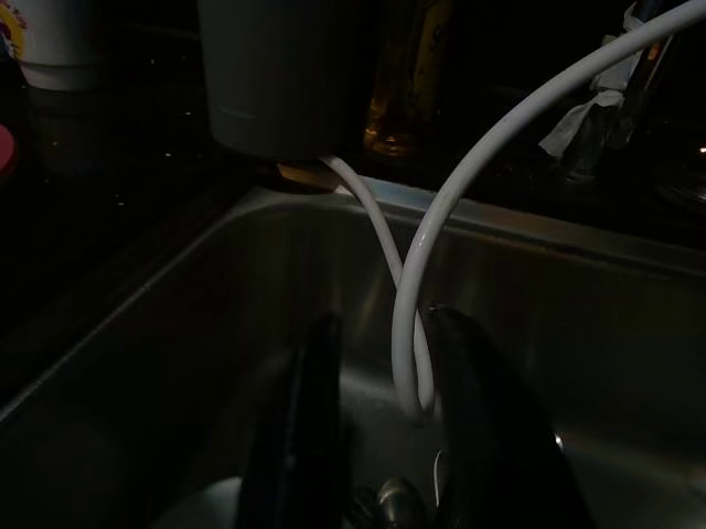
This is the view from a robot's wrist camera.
Q1. Is the spot at pixel (289, 155) located more distant from the camera compared to the thin white hose at (406, 332)? Write 1 for yes and 0 for no.
A1. 1

Q2. Depth estimate for the spot at pixel (248, 341), please. (in millimetres)
A2. Roughly 363mm

Q3. Quick check: how far is the spot at pixel (692, 310) from the thin white hose at (406, 332) in millimetres?
A3. Roughly 235mm

Q4. what is distance of the spot at pixel (57, 348) to the camera
(in millimetres)
A4. Roughly 194mm

Q5. If I'm looking through this camera, how far away is the spot at pixel (183, 281) in millimetres?
A5. Roughly 274mm

Q6. what's the real distance the spot at pixel (183, 281) to the spot at pixel (289, 155)
(in millimetres)
A6. Roughly 122mm

